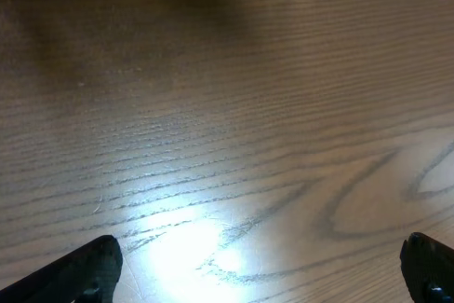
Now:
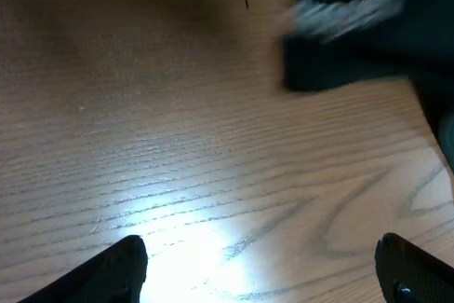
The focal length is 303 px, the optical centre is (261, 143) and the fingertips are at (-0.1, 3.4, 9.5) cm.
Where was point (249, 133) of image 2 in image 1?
[254, 111]
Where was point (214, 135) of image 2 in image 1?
[218, 113]
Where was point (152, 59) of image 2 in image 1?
[152, 33]
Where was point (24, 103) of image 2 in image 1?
[22, 79]
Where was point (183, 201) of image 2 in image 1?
[187, 181]
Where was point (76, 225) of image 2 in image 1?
[79, 204]
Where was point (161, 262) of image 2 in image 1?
[164, 242]
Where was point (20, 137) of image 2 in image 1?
[18, 114]
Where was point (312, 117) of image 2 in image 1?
[319, 95]
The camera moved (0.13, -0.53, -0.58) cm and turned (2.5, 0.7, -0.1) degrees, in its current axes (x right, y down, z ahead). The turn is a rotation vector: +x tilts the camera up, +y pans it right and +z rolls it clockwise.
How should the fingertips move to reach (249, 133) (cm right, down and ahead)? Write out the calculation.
Same point in image 1: (254, 111)
Lens distortion: small
With the camera's turn undone = (254, 111) rotated by (-2.5, -0.7, 0.1) degrees = (250, 124)
Shift in y = 124 - 133 = -9 px, too small to triangulate
Depth ≈ 20.6 cm
Right of the camera = (x - centre x) * depth / focal length = (249 - 261) * 20.6 / 303 = -0.8 cm
Down from the camera = (y - centre y) * depth / focal length = (133 - 143) * 20.6 / 303 = -0.7 cm
Offset = (right, down, depth) - fingertips = (-0.8, -0.7, 20.6) - (-0.1, 3.4, 9.5) = (-0.7, -4.1, 11.1) cm
Would the fingertips close on that exact spot? no
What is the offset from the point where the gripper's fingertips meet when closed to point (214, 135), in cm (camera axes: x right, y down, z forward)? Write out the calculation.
Same point in image 1: (218, 113)
Lens distortion: small
With the camera's turn undone = (218, 113) rotated by (-2.5, -0.7, 0.1) degrees = (214, 126)
Shift in y = 126 - 135 = -9 px, too small to triangulate
Depth ≈ 19.6 cm
Right of the camera = (x - centre x) * depth / focal length = (214 - 261) * 19.6 / 303 = -3.0 cm
Down from the camera = (y - centre y) * depth / focal length = (135 - 143) * 19.6 / 303 = -0.5 cm
Offset = (right, down, depth) - fingertips = (-3.0, -0.5, 19.6) - (-0.1, 3.4, 9.5) = (-2.9, -3.9, 10.1) cm
Would the fingertips close on that exact spot? no
